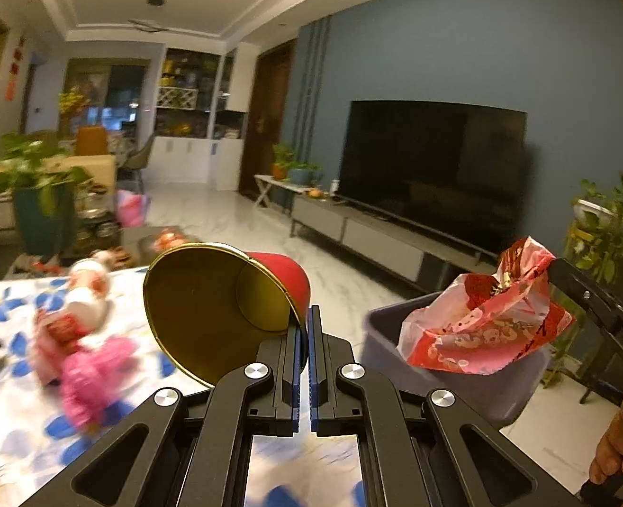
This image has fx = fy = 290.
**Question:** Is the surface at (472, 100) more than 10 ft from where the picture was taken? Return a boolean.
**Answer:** false

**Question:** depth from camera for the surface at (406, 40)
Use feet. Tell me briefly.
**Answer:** It's about 6 ft away.

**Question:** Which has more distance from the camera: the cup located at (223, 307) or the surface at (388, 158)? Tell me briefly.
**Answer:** Farther: the surface at (388, 158)

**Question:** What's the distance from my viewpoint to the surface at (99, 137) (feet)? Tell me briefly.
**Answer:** I'd estimate 7 ft.

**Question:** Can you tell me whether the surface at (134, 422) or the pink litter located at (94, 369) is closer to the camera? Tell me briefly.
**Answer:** It looks like the surface at (134, 422) is nearer.

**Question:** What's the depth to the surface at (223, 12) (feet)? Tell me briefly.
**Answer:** It's 9 ft away.

